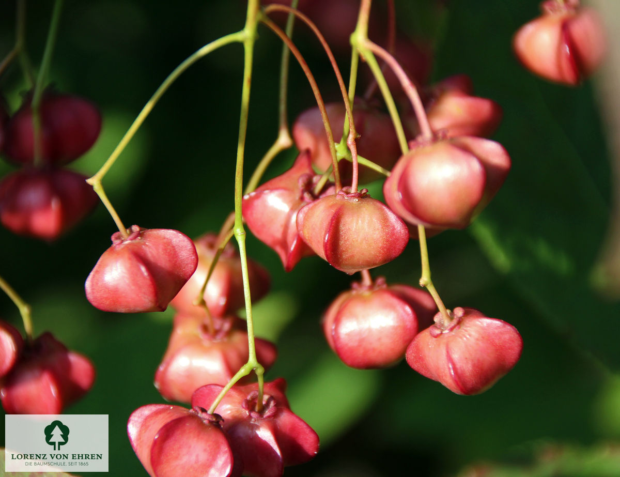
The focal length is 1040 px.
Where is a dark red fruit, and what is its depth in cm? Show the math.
Pixel: (262, 428)
Edges: (204, 386), (306, 461)
Size in the image = √((306 - 204)² + (461 - 386)²) = 127 px
Physical size ≈ 1.2 cm
Depth = focal length × physical size / size in the image = 1040 × 1.2 / 127 = 9.8 cm
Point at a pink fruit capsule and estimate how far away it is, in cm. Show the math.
Pixel: (446, 180)
Edges: (387, 203), (509, 158)
Size in the image = √((509 - 387)² + (203 - 158)²) = 130 px
Physical size ≈ 1.2 cm
Depth = focal length × physical size / size in the image = 1040 × 1.2 / 130 = 9.6 cm
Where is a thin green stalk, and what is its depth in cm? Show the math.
Pixel: (148, 110)
Edges: (97, 194), (242, 30)
Size in the image = √((242 - 97)² + (194 - 30)²) = 219 px
Physical size ≈ 2.2 cm
Depth = focal length × physical size / size in the image = 1040 × 2.2 / 219 = 10.4 cm
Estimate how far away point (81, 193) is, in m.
0.12
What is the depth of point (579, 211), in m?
0.15
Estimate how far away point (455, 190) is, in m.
0.10
